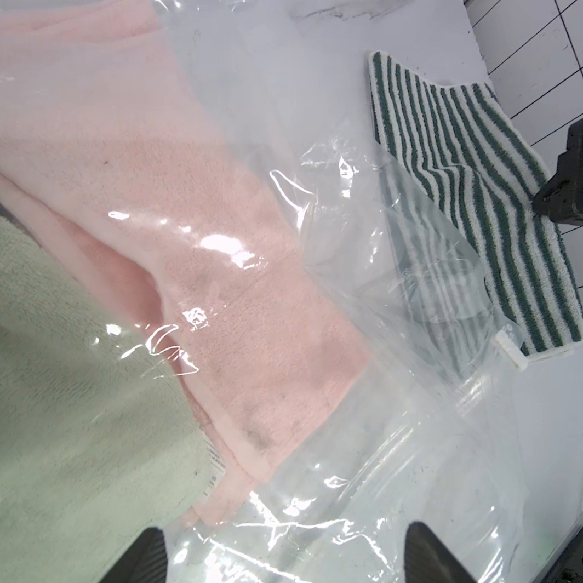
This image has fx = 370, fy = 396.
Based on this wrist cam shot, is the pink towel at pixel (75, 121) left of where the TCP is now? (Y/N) Y.
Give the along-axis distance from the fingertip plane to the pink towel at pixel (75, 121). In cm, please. 18.3 centimetres.
